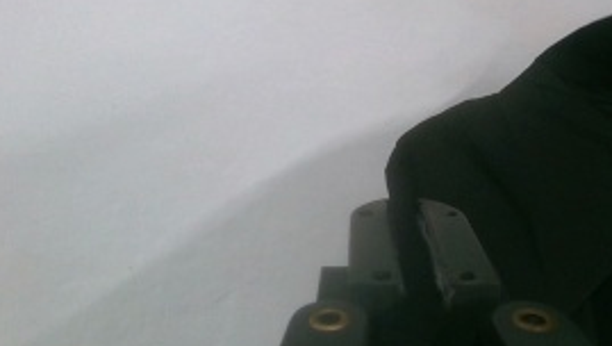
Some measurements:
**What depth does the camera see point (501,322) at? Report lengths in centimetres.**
about 6.8cm

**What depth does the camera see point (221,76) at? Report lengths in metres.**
about 0.197m

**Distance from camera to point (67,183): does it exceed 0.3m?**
no

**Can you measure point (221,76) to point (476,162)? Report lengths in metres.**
about 0.104m

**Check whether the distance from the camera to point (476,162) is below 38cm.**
yes

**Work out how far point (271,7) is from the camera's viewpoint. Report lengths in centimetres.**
about 23.3cm

